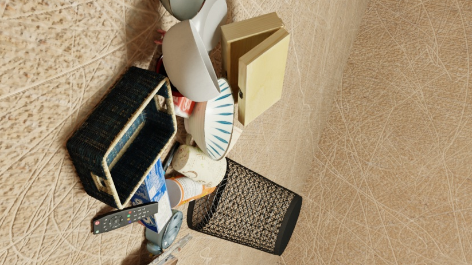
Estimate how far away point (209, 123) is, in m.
1.08
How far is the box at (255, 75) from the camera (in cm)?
116.2
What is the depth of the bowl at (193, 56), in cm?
84.5
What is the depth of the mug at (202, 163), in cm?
115.0
